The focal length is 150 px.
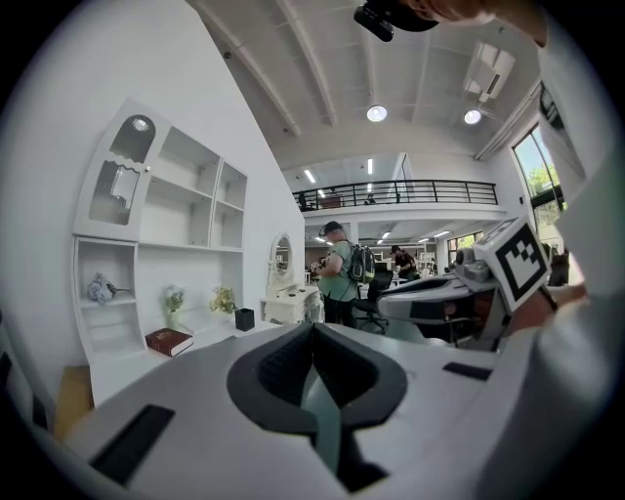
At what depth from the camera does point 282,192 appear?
2.200 meters

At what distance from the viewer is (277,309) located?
157.0 cm

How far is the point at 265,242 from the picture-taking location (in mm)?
1772

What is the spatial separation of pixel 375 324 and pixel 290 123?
631.9 cm

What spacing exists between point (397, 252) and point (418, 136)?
4.548 m

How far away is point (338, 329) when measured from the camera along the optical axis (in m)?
0.091

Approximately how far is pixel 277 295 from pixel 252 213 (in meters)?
1.003

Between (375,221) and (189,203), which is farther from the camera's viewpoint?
(375,221)

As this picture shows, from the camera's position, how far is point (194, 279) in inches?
35.63

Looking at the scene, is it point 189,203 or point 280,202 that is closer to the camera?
point 189,203

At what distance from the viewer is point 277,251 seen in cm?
209.7

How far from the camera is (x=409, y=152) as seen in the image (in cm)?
421.8

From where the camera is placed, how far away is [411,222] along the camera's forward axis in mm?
4250

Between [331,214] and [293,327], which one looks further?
[331,214]

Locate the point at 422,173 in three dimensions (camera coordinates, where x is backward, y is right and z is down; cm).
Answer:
(-422.7, 396.5, -277.0)

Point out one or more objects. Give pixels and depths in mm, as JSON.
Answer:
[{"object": "mezzanine railing", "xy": [411, 190], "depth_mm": 4220}]

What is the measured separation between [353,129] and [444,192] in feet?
12.734

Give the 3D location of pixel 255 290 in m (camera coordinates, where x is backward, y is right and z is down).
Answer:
(-1.561, -0.634, 0.453)
